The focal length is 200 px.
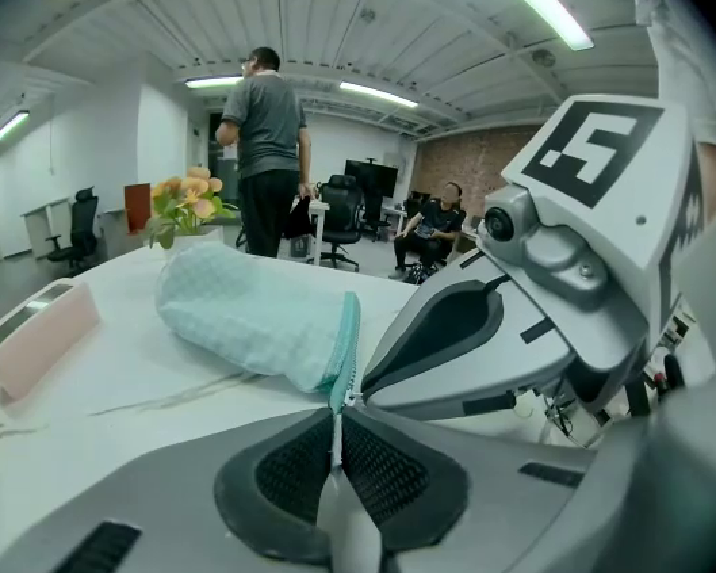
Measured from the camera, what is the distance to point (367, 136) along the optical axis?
4.19m

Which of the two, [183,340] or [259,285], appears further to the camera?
[259,285]

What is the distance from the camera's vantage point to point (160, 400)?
0.283 ft

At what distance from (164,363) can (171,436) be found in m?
0.07

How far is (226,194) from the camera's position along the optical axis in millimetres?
3999

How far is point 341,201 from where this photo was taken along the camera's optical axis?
95.03 inches

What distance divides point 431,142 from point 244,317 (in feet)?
18.14

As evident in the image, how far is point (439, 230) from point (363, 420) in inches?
94.84

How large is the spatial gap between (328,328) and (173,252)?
200mm

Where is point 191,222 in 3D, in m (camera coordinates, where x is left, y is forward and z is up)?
(0.198, 0.198, 0.083)

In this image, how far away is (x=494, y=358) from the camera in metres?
0.07

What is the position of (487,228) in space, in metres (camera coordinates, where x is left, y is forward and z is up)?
(-0.068, 0.099, 0.031)

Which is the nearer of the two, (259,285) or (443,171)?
(259,285)

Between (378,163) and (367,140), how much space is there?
0.58 meters

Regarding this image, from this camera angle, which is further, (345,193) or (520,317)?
(345,193)

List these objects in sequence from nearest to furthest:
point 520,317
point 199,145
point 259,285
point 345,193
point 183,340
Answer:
point 520,317, point 183,340, point 259,285, point 345,193, point 199,145

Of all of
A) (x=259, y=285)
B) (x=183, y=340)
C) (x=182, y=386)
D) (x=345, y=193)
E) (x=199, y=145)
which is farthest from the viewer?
(x=199, y=145)

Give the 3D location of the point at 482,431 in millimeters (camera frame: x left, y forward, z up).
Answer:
(-95, 119, -103)

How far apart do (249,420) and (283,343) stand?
0.06 meters

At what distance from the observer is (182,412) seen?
86 millimetres

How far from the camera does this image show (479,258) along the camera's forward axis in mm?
119

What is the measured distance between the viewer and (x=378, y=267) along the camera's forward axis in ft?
9.63

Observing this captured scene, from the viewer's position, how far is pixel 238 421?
9.4 centimetres
